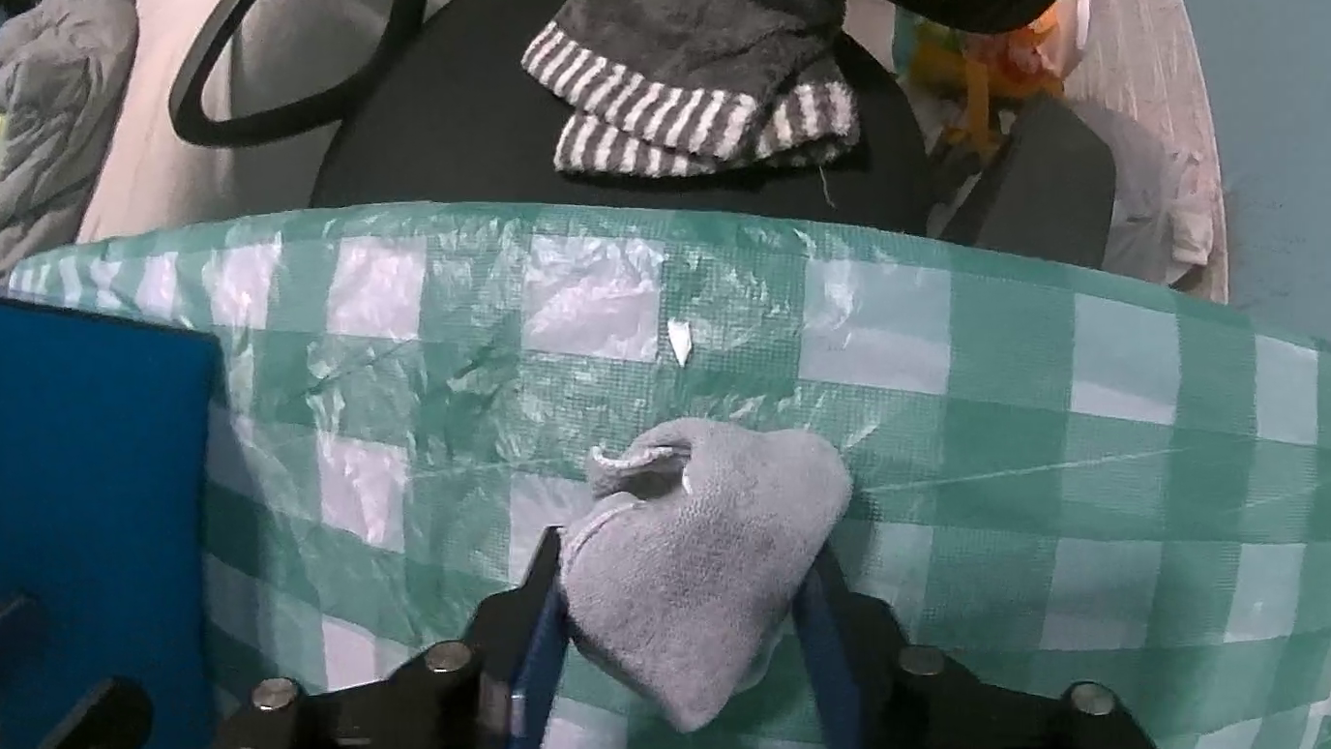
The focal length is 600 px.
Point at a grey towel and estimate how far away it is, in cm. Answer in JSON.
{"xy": [708, 524], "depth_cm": 9.5}
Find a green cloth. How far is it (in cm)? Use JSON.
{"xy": [1166, 498], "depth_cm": 11.7}
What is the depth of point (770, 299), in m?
0.14
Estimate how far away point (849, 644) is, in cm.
8.1
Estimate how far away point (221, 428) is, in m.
0.17
